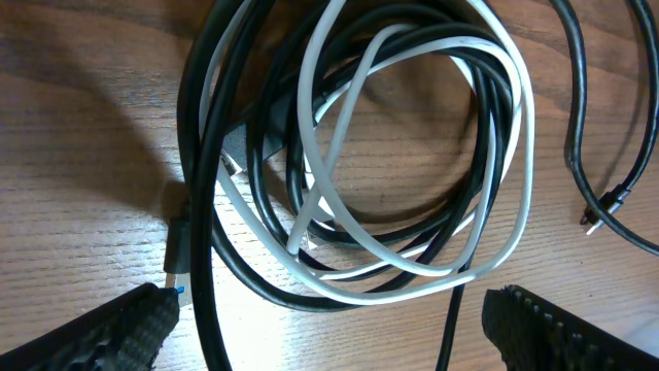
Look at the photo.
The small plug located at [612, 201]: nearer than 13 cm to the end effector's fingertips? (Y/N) N.
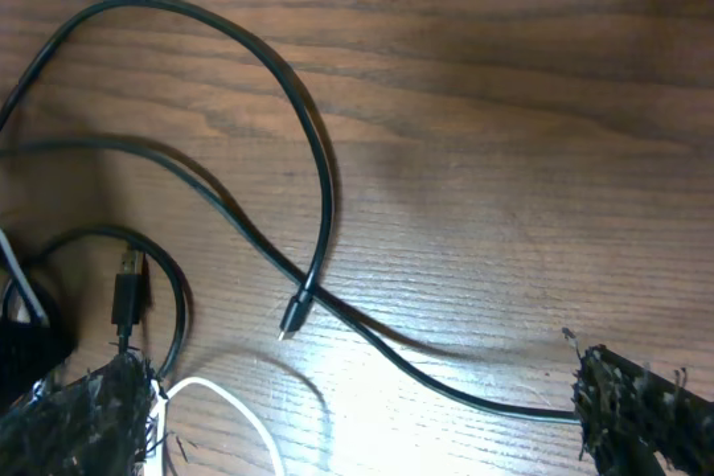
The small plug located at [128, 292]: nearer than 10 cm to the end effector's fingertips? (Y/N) N.
